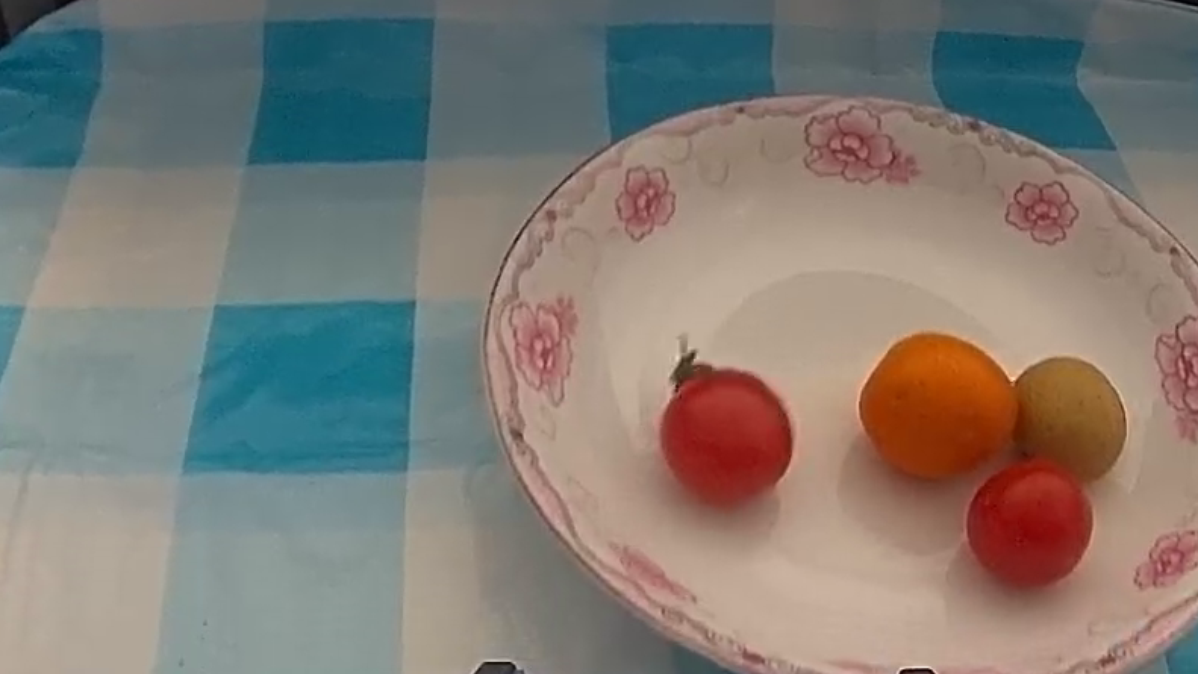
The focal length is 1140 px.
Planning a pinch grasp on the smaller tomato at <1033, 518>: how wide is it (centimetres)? 2.7cm
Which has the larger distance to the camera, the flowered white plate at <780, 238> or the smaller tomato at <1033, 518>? the flowered white plate
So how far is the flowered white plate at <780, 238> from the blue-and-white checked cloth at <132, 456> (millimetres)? 176mm
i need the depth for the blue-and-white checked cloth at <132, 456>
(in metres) 0.246m
